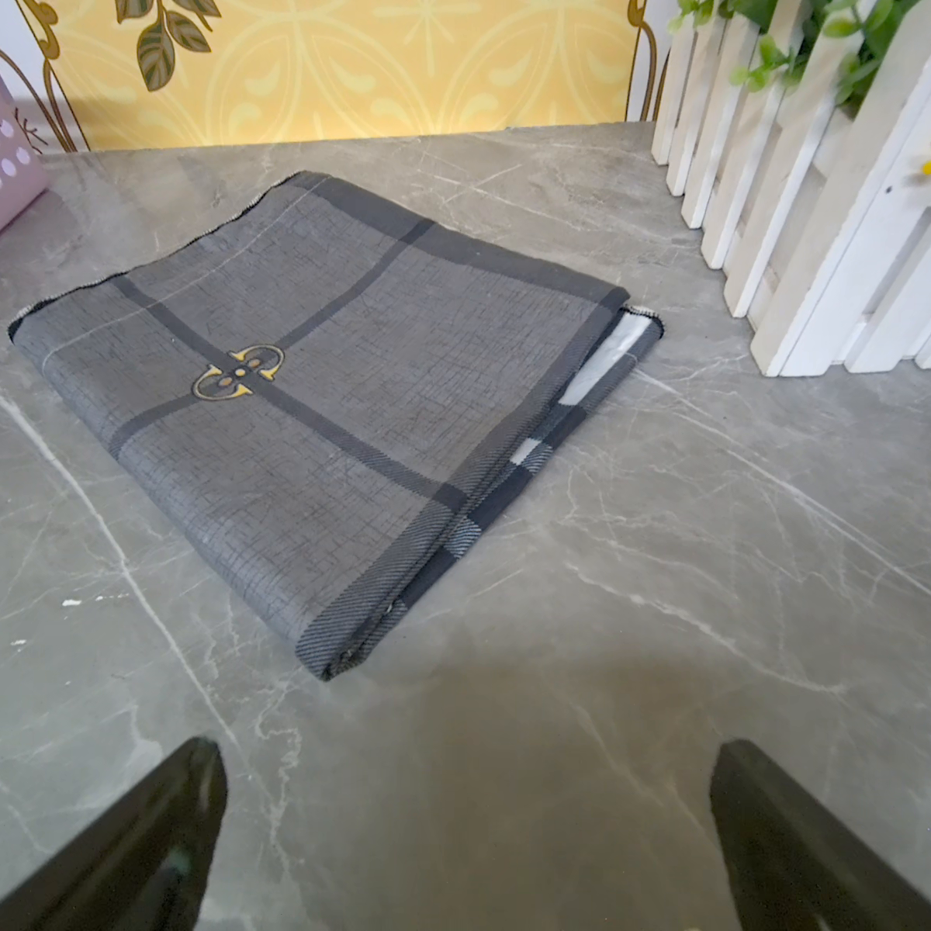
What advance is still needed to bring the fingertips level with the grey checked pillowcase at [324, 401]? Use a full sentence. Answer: Only counting the approach direction, the grey checked pillowcase at [324, 401] is forward of the fingertip plane by 15.6 cm.
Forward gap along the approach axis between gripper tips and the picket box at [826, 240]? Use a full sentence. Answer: The approach depth from the fingertips to the picket box at [826, 240] is about 13.9 cm.
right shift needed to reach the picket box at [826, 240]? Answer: yes
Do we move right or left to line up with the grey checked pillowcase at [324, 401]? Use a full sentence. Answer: Relative to my fingers, the grey checked pillowcase at [324, 401] is on my left.
